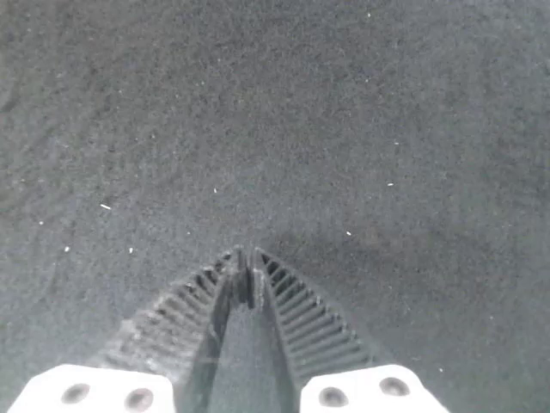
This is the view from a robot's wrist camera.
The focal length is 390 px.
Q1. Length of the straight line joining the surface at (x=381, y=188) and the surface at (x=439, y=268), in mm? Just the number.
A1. 37

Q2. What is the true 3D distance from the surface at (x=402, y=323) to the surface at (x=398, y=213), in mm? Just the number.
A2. 41

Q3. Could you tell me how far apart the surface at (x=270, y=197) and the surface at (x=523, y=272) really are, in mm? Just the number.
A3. 99

